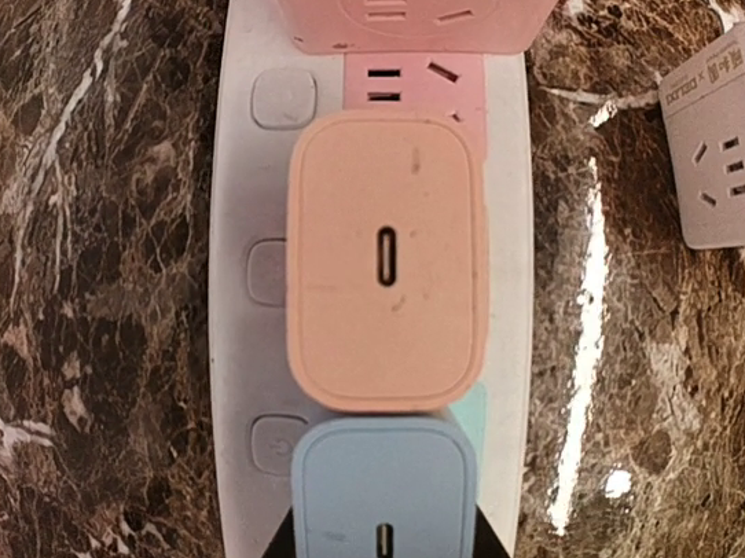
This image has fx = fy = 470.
Question: Looking from the bottom of the picture upward, is the orange charger seen earlier than the white power strip?
Answer: no

Question: If the white power strip and the orange charger were towed in a line straight toward the camera, would the orange charger be in front?
Answer: yes

Question: Excluding the object nearer the right edge of the view, which one remains, the white power strip or the blue plug?
Answer: the white power strip

Question: If I'm looking into the lens and want the orange charger moved next to the white power strip, do I move it to my right or left?
Answer: right

